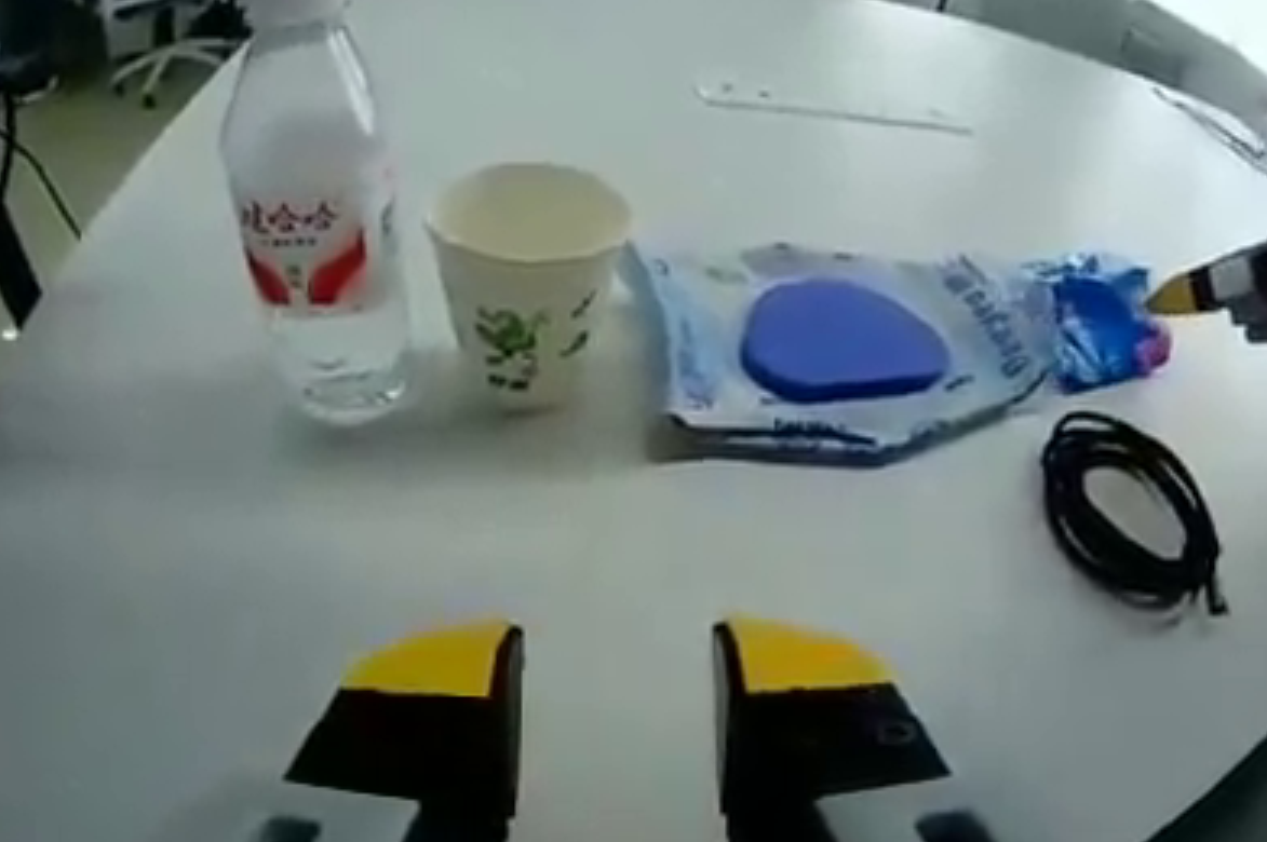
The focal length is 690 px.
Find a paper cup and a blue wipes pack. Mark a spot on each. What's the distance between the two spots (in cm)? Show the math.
Paper cup: pixel (529, 234), depth ≈ 27.1 cm
Blue wipes pack: pixel (818, 357), depth ≈ 30.3 cm
Difference across the image ≈ 13.6 cm
Depth difference = 30.3 − 27.1 = 3.2 cm
Straight-line distance = √(difference across the image² + depth difference²) = √(13.6² + 3.2²) = 14.0 cm
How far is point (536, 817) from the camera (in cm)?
15.8
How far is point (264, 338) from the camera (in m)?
0.290
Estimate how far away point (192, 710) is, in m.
0.160
